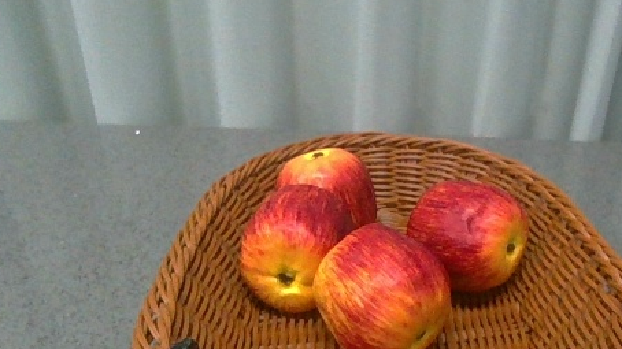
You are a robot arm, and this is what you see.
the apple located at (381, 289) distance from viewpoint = 0.259 m
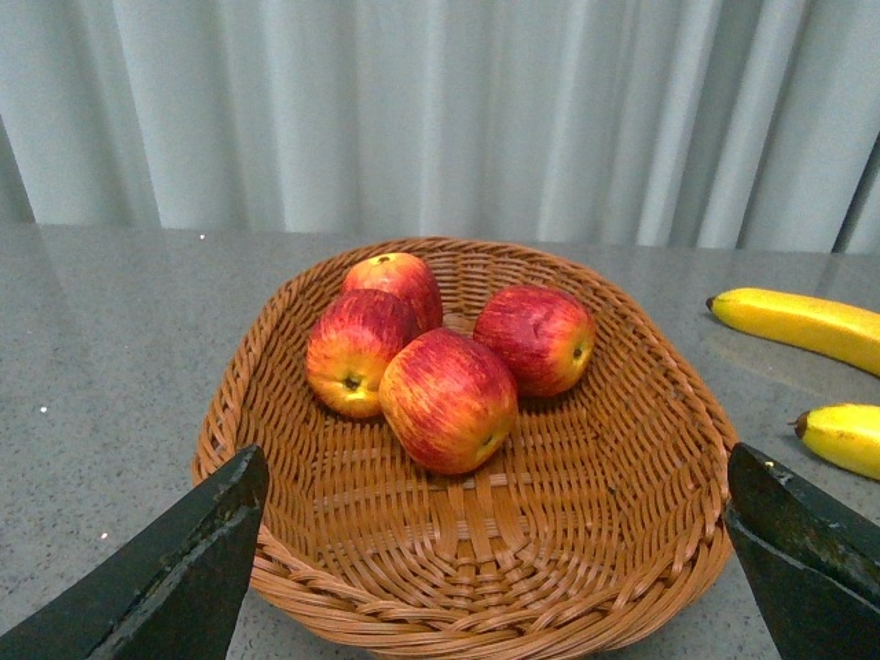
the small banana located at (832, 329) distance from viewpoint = 0.421 m
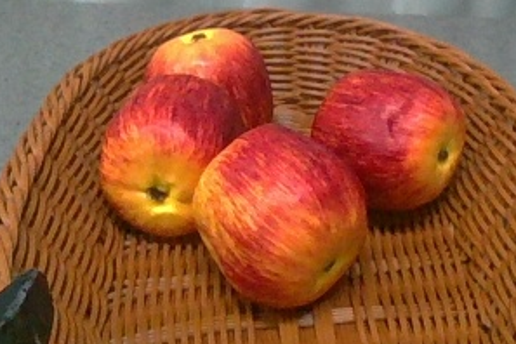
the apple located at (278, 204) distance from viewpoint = 0.259 m
